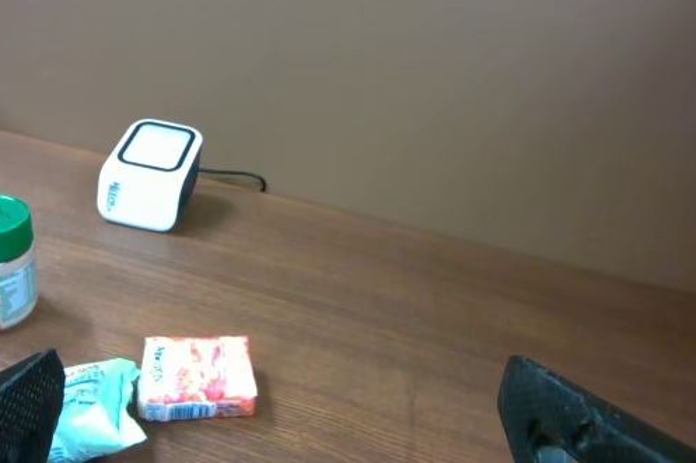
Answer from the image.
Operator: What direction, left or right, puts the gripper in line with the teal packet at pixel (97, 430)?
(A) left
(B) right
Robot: (A) left
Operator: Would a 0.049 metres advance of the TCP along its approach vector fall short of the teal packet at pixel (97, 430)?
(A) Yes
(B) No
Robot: (A) Yes
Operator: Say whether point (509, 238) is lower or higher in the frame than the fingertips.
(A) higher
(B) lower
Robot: (A) higher
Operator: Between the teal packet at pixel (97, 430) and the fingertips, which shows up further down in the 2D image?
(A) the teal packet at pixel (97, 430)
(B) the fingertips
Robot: (A) the teal packet at pixel (97, 430)
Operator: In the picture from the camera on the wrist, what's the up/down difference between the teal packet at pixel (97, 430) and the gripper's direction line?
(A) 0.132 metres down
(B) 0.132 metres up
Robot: (A) 0.132 metres down
